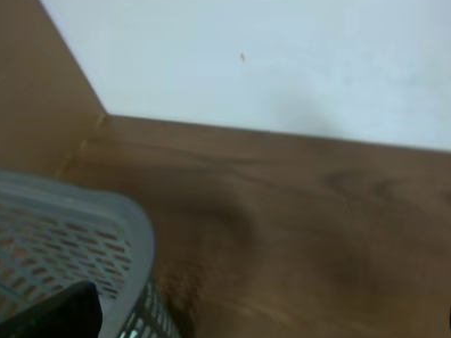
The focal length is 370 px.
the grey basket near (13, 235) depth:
42.4 cm
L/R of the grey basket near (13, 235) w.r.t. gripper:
Left
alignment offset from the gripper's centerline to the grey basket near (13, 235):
Left by 30.0 cm, then down by 18.0 cm
